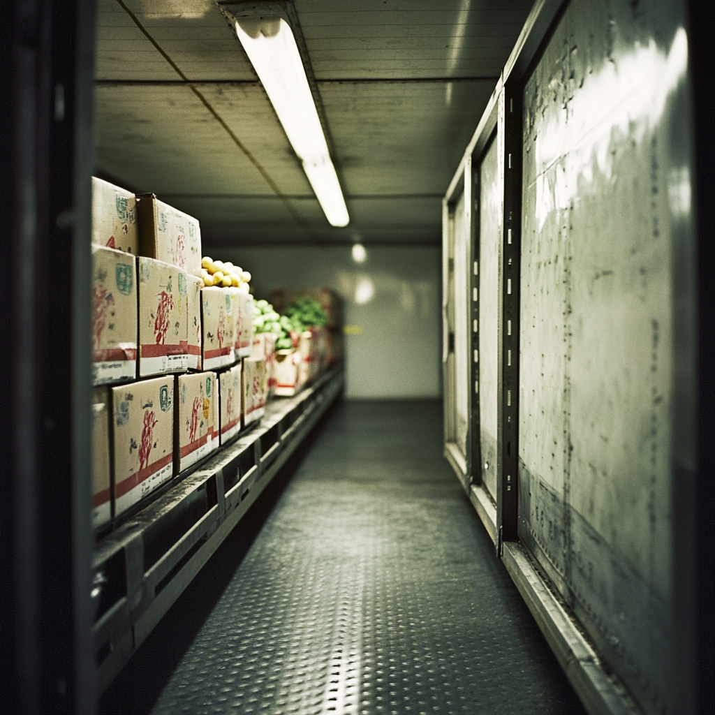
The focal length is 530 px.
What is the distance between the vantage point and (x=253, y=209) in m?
7.37

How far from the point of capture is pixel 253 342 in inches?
147

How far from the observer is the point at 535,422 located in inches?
84.2

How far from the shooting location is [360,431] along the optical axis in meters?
6.83

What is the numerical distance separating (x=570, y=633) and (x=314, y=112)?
341 cm

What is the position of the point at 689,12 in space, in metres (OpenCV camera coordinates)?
(0.63, -0.66, 1.01)

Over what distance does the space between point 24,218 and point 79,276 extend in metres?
0.14

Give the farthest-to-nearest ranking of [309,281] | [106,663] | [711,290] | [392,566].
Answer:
[309,281]
[392,566]
[106,663]
[711,290]

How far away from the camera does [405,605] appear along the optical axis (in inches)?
94.1

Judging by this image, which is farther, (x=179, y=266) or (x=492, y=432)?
(x=492, y=432)

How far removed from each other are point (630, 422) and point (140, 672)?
1.83 m

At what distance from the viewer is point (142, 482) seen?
5.79 feet

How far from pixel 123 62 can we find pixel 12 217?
113 inches

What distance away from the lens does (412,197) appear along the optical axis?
261 inches

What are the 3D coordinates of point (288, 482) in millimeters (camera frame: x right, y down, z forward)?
(-582, 1054, 4484)

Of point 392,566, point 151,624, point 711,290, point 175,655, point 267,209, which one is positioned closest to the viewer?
point 711,290

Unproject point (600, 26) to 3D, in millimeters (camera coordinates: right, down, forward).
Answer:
(659, -900, 1441)

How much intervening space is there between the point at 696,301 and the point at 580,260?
0.64 metres

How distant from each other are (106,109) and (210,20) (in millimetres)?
1695

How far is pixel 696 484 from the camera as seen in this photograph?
3.51 feet

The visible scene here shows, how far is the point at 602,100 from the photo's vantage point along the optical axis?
145 cm

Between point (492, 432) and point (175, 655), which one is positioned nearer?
point (175, 655)

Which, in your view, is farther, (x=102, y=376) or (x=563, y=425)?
(x=563, y=425)
